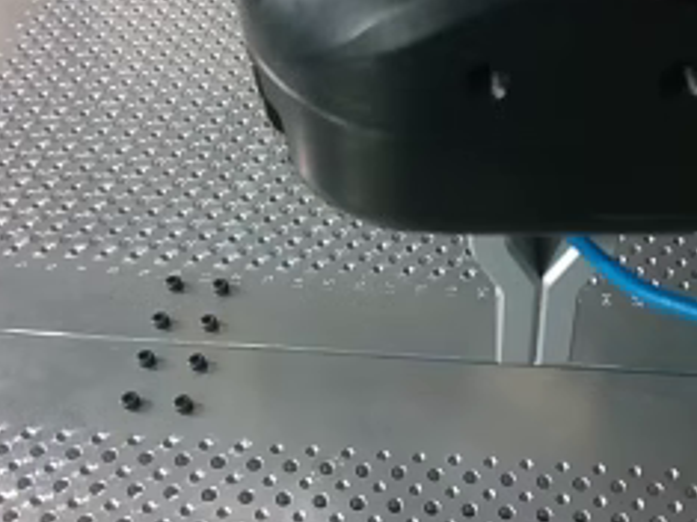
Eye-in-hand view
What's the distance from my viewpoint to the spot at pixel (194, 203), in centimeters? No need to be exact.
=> 65 centimeters.
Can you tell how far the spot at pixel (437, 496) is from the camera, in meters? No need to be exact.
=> 0.48 meters.
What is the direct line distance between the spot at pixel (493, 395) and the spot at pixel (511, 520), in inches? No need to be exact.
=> 3 inches.
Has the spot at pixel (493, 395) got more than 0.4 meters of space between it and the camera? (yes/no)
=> Yes.
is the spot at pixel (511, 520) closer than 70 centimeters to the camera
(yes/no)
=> Yes.
